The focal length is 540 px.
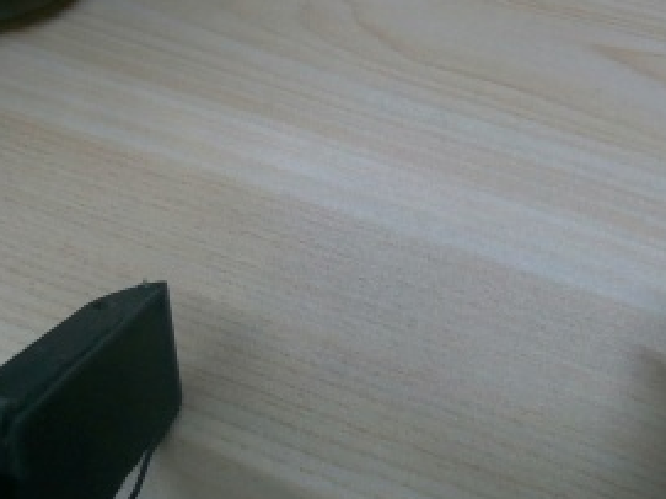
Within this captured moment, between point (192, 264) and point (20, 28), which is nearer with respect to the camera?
point (192, 264)

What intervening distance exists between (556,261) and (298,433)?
0.062 m

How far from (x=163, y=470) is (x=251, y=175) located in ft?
0.208

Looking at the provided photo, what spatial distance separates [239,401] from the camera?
0.100m

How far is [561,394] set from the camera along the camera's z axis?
9.4 centimetres

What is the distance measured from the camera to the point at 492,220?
4.44 inches

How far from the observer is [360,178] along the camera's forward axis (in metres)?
0.121

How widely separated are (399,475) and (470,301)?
36 mm

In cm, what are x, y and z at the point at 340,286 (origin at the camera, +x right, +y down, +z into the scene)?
(0.2, 0.8, 10.9)

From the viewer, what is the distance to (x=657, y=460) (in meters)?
0.087

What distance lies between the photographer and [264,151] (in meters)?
0.127

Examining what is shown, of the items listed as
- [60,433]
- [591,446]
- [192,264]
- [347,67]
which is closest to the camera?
[60,433]

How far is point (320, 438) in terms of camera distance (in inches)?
3.74

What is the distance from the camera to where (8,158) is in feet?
0.436

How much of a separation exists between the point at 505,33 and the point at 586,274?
0.072m

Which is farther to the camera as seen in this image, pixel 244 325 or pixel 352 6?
pixel 352 6

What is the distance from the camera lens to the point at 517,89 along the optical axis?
0.426ft

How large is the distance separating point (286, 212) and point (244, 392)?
39mm

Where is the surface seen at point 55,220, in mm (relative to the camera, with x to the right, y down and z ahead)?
(-60, -6, 123)

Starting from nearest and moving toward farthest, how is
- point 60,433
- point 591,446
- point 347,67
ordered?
point 60,433 < point 591,446 < point 347,67

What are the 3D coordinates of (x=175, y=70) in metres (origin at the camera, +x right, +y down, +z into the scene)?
(-0.040, -0.046, 0.142)

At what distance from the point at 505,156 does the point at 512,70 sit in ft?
0.091

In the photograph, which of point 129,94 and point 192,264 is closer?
point 192,264
